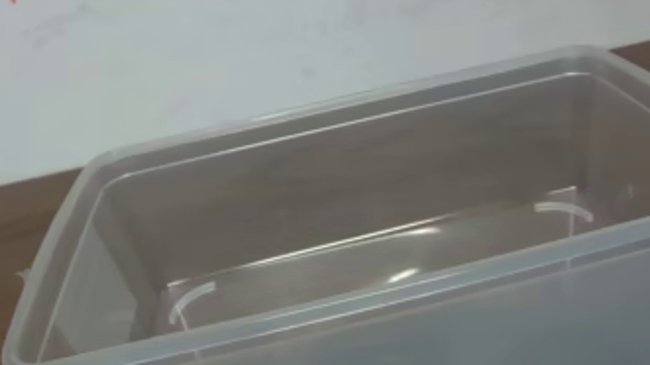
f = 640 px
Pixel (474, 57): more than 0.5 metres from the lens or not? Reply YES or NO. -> YES.
